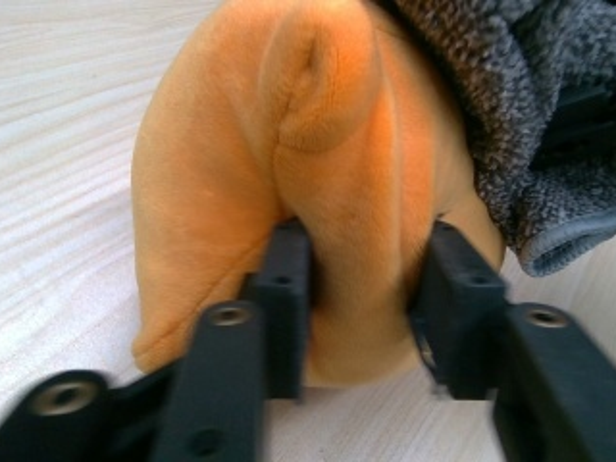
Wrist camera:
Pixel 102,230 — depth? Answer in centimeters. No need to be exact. Around 18cm.
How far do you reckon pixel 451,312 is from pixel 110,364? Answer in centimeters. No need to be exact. They're about 12cm apart.
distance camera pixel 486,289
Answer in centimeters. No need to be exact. 7cm or so.
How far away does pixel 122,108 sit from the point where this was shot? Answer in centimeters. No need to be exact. Its depth is about 23cm.
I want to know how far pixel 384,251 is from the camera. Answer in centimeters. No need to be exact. Roughly 9cm.
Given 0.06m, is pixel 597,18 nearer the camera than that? No
